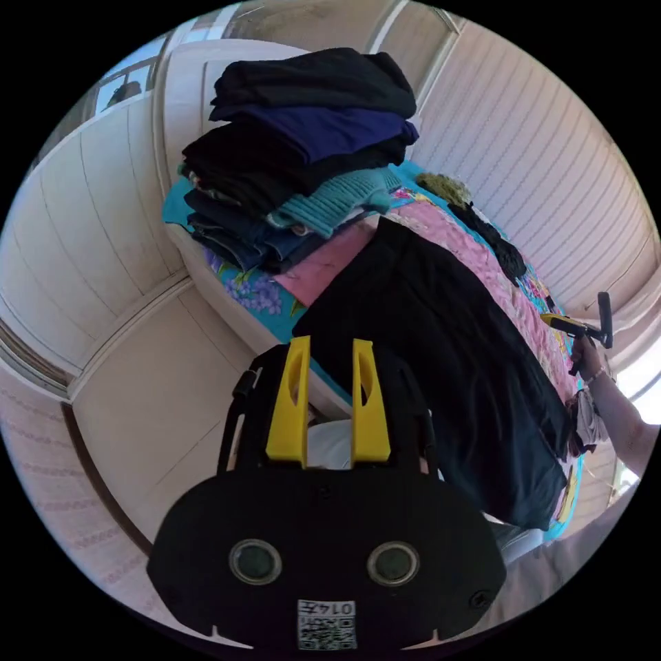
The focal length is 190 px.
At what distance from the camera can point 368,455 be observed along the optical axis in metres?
0.060

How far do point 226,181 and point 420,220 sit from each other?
636mm

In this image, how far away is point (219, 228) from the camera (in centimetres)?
28.3

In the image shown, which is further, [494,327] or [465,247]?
[465,247]

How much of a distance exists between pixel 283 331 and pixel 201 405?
2.182 ft

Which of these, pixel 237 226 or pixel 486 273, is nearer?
pixel 237 226

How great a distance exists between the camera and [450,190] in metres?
0.941

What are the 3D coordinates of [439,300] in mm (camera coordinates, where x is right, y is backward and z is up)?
(197, -320, 67)

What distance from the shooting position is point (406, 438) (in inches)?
2.53

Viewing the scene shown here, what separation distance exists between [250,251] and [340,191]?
0.167 m

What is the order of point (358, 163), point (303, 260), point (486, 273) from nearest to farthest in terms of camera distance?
point (358, 163) < point (303, 260) < point (486, 273)

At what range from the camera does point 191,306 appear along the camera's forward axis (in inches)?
34.43

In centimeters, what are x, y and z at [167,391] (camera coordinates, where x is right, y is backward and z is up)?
(-74.3, -66.8, -24.5)

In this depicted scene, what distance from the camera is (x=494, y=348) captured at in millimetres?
311

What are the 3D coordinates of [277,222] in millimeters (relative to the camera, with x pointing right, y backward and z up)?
(-76, -240, 162)

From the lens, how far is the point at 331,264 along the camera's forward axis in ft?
1.107

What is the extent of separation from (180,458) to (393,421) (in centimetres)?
94.9

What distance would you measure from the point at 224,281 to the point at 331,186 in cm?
27.1

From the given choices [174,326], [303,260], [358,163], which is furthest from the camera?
[174,326]

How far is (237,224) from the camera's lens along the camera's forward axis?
9.73 inches

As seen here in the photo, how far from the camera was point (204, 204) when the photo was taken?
0.262 meters

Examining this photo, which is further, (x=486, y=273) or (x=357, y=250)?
(x=486, y=273)

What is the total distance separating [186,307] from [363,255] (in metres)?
1.005
